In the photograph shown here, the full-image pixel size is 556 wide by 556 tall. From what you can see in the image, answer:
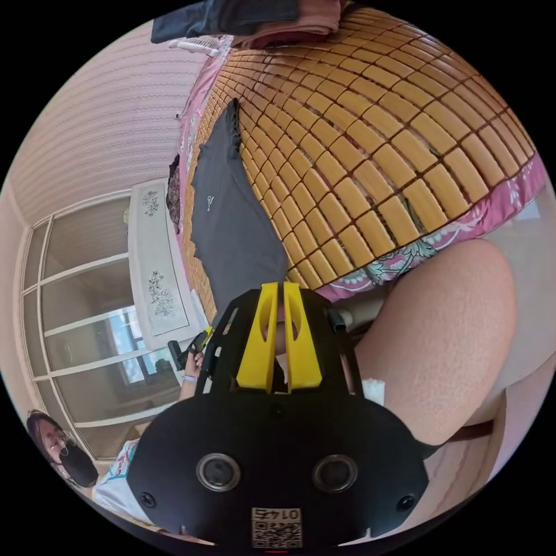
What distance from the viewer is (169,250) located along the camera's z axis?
1.265 metres

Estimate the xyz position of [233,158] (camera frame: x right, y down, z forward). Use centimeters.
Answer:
(-8.3, -23.7, 25.3)

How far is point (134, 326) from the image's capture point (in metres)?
1.079

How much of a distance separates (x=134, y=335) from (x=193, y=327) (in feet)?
1.929

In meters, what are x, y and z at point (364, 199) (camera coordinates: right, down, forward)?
(0.074, -0.070, 0.115)

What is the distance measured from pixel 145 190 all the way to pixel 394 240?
217.9cm

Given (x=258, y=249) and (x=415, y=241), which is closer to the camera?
(x=415, y=241)

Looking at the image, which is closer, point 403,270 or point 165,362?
point 403,270

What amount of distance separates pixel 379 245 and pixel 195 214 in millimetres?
651

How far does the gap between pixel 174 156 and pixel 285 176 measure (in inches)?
76.09

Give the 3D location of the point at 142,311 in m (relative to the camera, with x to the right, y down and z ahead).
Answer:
(-1.087, 0.237, 1.050)

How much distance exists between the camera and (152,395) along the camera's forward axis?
983mm

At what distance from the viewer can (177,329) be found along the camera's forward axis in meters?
1.130

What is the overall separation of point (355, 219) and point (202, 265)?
1.949 feet

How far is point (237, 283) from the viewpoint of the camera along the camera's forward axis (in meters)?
0.355

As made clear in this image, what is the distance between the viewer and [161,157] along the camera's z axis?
115.8 cm

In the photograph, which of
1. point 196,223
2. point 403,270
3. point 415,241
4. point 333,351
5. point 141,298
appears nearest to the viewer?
point 333,351

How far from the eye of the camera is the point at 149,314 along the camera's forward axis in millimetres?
1068

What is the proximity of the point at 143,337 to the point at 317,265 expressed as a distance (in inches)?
57.16

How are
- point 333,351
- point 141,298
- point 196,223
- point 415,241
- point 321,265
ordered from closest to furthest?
point 333,351
point 415,241
point 321,265
point 196,223
point 141,298

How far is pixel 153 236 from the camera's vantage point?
48.53 inches

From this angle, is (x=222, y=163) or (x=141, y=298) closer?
(x=222, y=163)

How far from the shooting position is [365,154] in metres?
0.100
